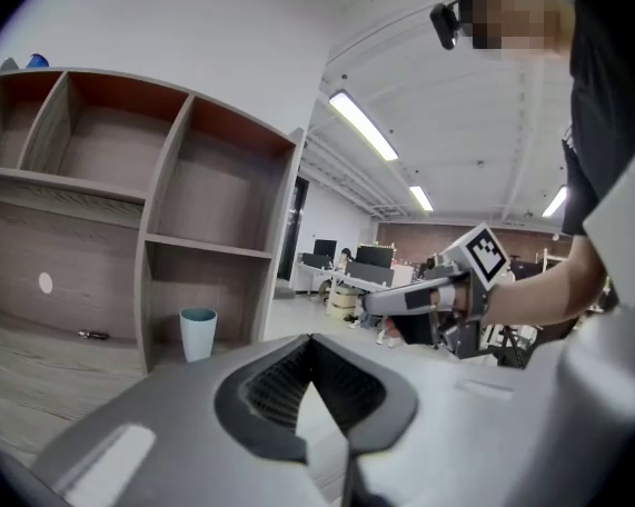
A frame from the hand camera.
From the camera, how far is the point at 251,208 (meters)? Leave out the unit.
0.436

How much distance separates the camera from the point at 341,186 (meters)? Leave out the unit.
3.894

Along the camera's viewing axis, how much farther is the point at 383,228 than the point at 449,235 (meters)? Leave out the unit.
1.335

